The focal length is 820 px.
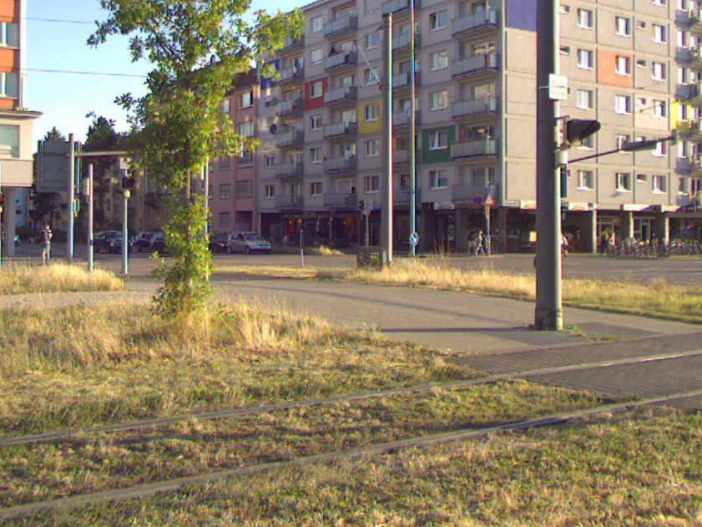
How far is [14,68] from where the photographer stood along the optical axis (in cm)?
4469

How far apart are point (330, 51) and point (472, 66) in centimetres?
1584

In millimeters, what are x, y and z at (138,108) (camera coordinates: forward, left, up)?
(9416, 2517, 1756)

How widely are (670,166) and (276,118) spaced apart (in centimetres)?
3327

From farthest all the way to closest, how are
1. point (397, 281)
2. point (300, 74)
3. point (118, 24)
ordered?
point (300, 74)
point (397, 281)
point (118, 24)

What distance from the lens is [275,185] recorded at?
77437mm

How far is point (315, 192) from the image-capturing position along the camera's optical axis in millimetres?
72459

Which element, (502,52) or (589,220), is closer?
(502,52)

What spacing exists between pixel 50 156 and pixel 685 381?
36.1 m

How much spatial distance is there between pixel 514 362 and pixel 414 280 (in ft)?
31.7

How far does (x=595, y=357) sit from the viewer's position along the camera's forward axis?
32.2 feet

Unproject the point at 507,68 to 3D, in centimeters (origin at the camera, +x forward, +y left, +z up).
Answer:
(5719, -1029, 1272)

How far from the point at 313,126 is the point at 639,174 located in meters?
26.2

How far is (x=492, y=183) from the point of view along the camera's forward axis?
57.2 m

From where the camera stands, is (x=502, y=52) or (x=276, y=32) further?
(x=502, y=52)

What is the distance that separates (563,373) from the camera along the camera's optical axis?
347 inches

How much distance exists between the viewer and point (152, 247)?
1032cm

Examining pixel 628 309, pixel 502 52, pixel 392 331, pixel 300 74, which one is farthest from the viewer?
pixel 300 74

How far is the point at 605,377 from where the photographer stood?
28.0 feet

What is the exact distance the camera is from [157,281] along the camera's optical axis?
1006 centimetres

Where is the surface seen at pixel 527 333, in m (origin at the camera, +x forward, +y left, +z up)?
(11.39, -2.26, -0.86)

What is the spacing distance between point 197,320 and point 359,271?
39.4ft

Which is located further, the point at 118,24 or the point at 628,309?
the point at 628,309
